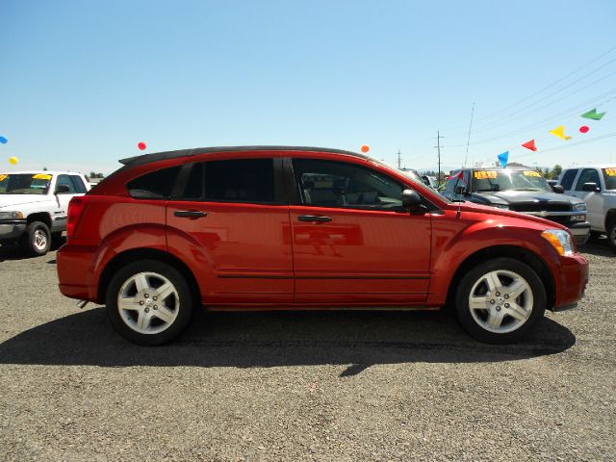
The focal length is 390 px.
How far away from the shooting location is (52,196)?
871 centimetres

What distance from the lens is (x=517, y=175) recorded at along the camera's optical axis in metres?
8.06

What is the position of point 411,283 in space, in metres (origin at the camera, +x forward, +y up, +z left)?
(3.40, -0.45, -0.90)

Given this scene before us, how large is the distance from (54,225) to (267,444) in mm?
8346

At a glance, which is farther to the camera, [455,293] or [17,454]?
[455,293]

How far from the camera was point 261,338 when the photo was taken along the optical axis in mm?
3611

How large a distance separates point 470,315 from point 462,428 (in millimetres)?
1311

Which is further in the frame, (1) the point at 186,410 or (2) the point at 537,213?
(2) the point at 537,213

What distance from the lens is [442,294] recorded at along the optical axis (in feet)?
11.3

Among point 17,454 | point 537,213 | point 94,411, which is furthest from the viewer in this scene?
point 537,213

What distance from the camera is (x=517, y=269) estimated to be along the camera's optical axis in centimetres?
338

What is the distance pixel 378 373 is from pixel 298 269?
1.05 metres

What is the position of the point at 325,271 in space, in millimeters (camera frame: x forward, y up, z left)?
(3359, -350, -152)

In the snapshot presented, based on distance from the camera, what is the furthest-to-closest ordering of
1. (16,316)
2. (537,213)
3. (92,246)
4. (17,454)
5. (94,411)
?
(537,213)
(16,316)
(92,246)
(94,411)
(17,454)

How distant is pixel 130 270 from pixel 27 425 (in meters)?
1.32

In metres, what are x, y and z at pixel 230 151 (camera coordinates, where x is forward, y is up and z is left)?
(3.55, 0.72, 0.70)

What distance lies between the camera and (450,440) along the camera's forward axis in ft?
7.18

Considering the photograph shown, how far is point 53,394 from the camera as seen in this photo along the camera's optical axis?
2688mm

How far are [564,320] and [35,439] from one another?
4569 millimetres

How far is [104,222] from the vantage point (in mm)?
3387

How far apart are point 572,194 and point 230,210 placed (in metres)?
8.97

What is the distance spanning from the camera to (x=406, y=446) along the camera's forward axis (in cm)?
214

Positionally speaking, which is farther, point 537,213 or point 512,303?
point 537,213
